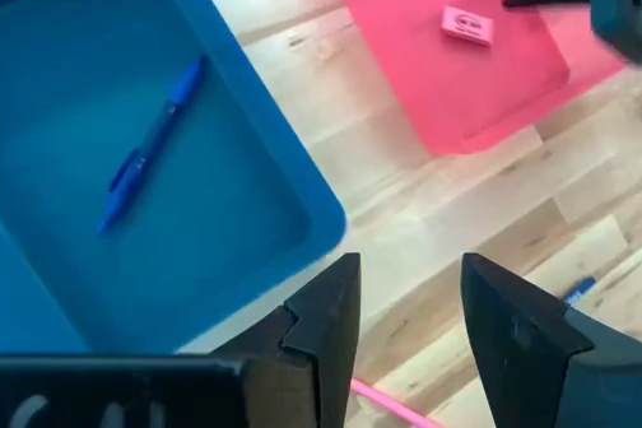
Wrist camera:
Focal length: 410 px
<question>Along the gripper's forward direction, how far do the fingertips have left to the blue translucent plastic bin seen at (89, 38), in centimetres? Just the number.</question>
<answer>20.2</answer>
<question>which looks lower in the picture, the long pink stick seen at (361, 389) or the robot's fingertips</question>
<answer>The long pink stick seen at (361, 389)</answer>
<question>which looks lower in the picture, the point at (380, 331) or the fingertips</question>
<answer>The point at (380, 331)</answer>
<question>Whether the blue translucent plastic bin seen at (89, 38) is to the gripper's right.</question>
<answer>No</answer>
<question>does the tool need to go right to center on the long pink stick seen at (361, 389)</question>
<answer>No</answer>
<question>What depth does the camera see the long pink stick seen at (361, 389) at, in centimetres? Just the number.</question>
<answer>30.3</answer>
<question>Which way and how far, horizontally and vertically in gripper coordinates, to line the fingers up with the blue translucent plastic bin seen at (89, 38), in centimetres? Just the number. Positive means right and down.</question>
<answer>[-20.8, -6.5]</answer>
